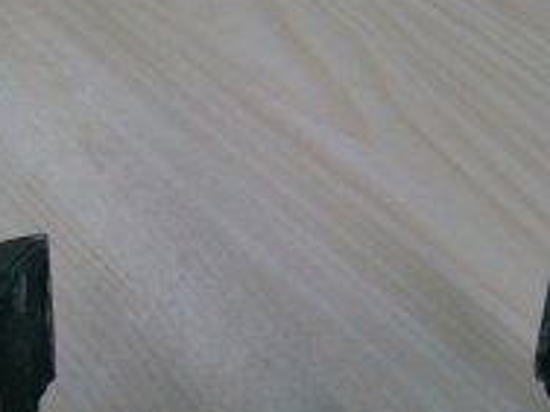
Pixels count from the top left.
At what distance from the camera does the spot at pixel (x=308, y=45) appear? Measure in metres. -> 0.181 m
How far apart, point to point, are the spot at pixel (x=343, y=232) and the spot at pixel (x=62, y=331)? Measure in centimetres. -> 6.7 cm
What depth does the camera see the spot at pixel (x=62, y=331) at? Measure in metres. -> 0.125 m
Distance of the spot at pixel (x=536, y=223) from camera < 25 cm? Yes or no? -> yes
